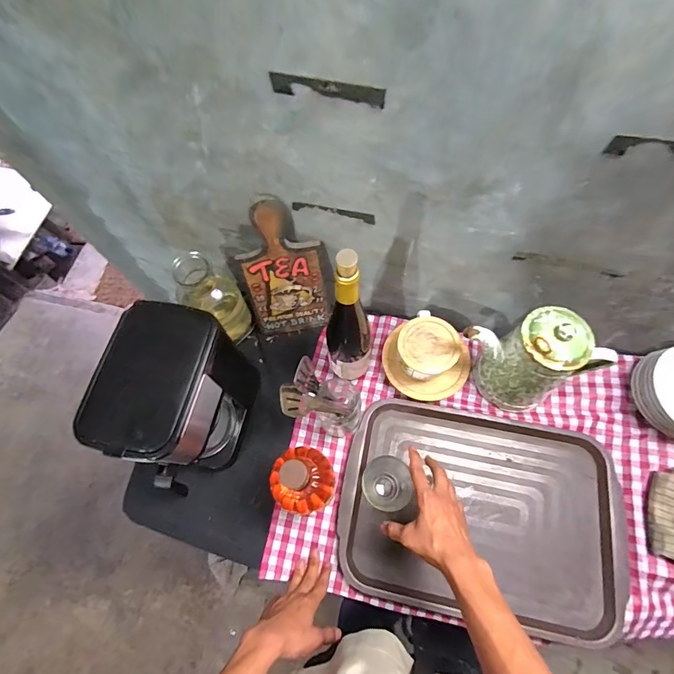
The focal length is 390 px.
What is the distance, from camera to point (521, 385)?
1.973ft

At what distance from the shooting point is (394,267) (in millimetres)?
650

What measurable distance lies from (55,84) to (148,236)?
12.19 inches

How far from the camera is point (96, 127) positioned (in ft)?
1.730

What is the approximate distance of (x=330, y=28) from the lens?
341 millimetres

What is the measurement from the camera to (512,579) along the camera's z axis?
602mm

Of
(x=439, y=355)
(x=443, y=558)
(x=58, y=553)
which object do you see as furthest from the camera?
(x=58, y=553)

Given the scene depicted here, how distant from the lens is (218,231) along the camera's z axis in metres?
0.685

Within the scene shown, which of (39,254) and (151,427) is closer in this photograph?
(151,427)

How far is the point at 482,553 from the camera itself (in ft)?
2.007

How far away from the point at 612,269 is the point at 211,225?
62.1cm

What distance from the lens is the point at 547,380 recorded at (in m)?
0.574

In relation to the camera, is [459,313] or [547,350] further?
[459,313]

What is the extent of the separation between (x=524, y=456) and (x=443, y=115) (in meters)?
0.551

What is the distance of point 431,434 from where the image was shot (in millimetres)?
676

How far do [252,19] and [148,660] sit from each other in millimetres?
1475

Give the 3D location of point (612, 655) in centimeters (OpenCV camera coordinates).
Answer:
(79.8, 92.1, 111.8)

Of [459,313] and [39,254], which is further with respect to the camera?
[39,254]

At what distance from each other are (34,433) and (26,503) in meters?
0.265

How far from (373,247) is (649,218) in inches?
13.52

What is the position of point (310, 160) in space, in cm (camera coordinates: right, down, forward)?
(-3.3, -22.3, 48.7)

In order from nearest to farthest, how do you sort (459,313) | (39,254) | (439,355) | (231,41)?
(231,41) → (439,355) → (459,313) → (39,254)

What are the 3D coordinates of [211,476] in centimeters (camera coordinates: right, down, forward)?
(-21.1, 23.4, 65.0)
